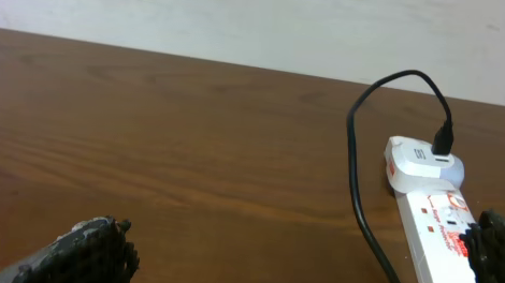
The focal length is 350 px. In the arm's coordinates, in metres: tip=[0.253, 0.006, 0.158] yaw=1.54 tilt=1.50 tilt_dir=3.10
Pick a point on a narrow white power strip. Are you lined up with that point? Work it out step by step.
Narrow white power strip: pixel (426, 175)
Spot straight below the gripper: below the picture
Error right in the picture ≈ 0.145 m
Error up in the picture ≈ 0.210 m
Picture right, in the arm's axes = (cos(yaw), sin(yaw)) = (cos(1.54), sin(1.54)) = (0.031, 1.000)
Picture up, in the arm's axes = (-sin(yaw), cos(yaw)) = (-1.000, 0.031)
Move = error right × picture right + error up × picture up = 0.145 × (0.031, 1.000) + 0.210 × (-1.000, 0.031) = (-0.206, 0.152) m
Goal = tip + move = (0.253, 0.006) + (-0.206, 0.152) = (0.047, 0.158) m
Distance to move = √((-0.206)² + 0.152²) = 0.256 m
Lined up (within 0.02 m)? 0.256 ≥ 0.02, so no
